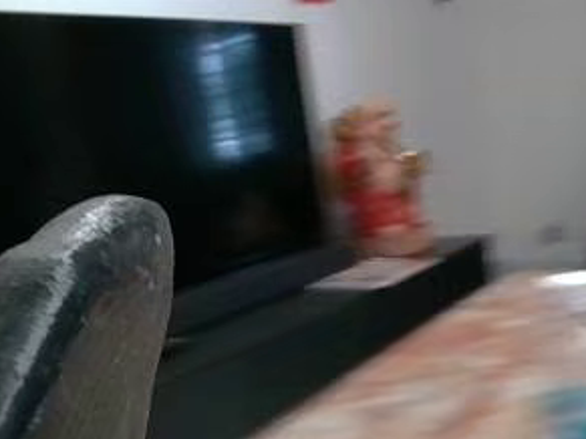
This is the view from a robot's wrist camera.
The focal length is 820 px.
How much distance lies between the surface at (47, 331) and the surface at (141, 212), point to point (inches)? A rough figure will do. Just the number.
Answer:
1
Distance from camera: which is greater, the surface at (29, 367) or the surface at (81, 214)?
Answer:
surface at (81, 214)
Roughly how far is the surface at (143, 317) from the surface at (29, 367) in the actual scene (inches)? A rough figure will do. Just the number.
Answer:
1
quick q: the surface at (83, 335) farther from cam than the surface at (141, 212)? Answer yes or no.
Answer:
No
